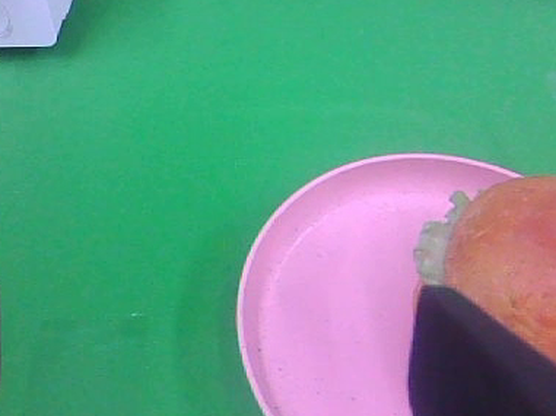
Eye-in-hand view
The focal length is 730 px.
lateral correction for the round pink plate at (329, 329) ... right
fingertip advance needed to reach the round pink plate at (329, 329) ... 0.179 m
